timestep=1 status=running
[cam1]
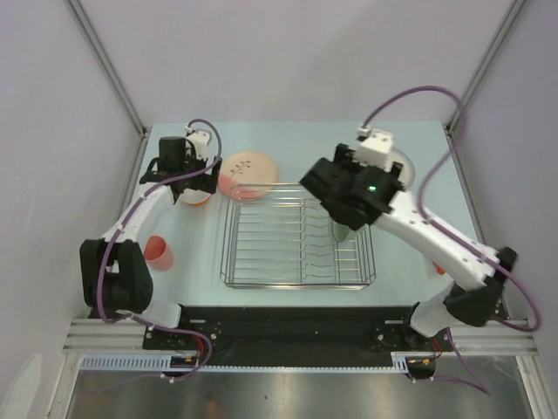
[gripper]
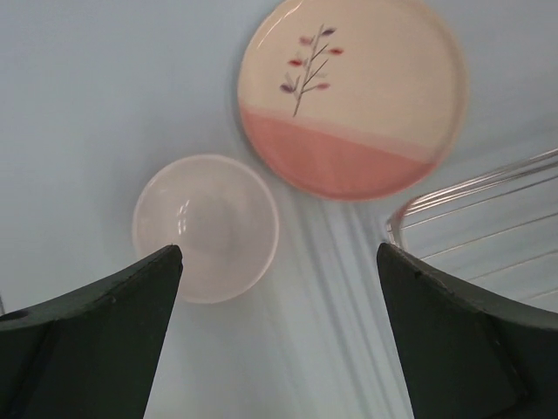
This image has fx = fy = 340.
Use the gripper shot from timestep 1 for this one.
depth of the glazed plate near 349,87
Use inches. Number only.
12.5
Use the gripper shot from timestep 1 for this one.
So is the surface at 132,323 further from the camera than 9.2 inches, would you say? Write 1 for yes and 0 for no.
0
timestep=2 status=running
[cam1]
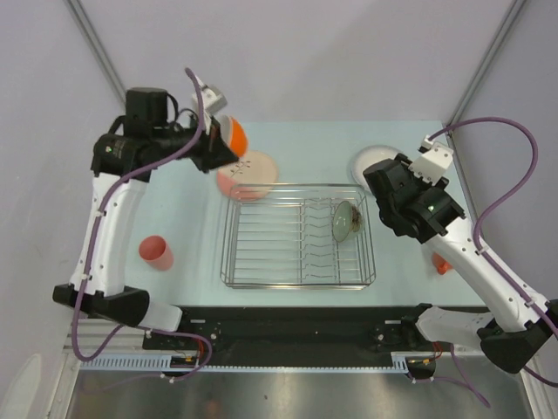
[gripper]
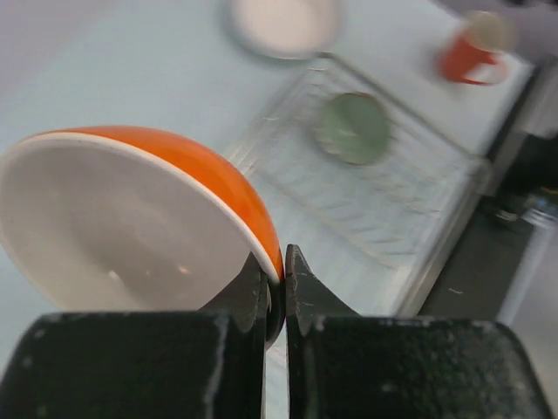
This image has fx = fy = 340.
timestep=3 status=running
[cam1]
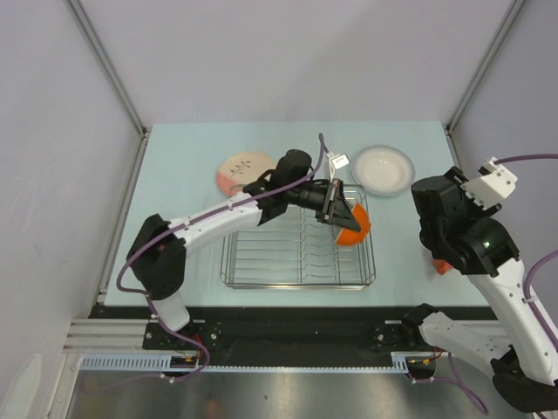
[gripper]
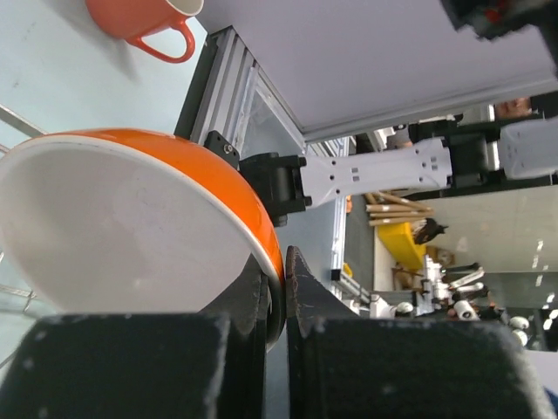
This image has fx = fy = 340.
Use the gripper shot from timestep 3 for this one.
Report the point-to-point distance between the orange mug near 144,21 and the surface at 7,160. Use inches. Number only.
11.7
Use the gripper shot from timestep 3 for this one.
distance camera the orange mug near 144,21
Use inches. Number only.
13.5
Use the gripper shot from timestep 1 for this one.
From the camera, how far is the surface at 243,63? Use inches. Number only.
12.5
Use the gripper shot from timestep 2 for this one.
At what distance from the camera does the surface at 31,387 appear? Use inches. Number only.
1.2
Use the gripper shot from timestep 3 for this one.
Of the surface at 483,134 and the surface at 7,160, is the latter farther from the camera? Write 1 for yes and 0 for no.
0
